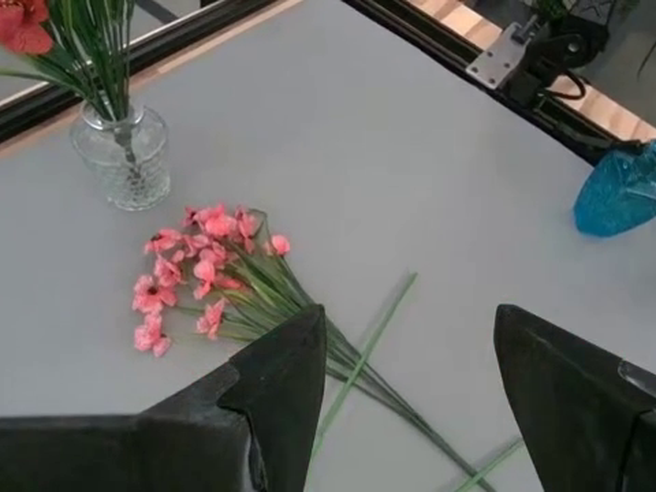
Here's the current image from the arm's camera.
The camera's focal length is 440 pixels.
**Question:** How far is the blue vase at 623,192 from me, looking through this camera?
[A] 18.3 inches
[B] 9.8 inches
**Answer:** A

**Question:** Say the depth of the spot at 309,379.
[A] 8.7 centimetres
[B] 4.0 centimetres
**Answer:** A

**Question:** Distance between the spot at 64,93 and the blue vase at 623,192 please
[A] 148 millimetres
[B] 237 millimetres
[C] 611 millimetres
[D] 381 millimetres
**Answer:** C

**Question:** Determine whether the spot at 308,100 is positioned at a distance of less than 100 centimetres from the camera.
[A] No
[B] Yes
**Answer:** B

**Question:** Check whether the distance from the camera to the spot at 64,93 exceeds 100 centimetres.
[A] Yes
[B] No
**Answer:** B

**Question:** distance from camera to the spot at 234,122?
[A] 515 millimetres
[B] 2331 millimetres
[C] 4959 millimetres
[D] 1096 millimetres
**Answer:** A

